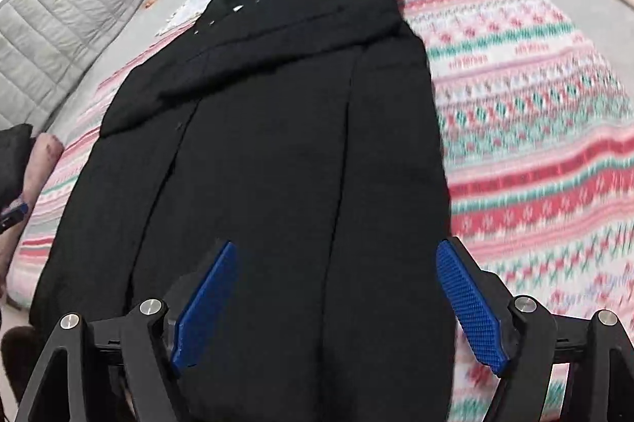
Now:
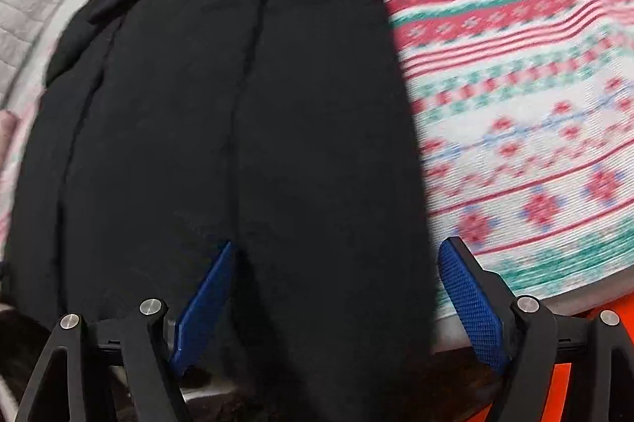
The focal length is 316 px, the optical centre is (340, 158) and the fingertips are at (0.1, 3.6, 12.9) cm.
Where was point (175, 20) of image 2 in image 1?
[257, 146]
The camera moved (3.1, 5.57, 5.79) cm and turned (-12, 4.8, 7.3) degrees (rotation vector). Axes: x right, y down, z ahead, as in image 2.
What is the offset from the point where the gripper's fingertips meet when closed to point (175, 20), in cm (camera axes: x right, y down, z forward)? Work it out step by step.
In image 1: (257, 146)
Lens distortion: too large to triangulate
Depth: about 22.4 cm
Right of the camera: about -14.0 cm
Down from the camera: about -11.8 cm
Offset = (right, down, depth) - fingertips = (-14.0, -11.8, 22.4) - (0.1, 3.6, 12.9) = (-14.1, -15.4, 9.5) cm
Would closing now pinch that exact spot? no
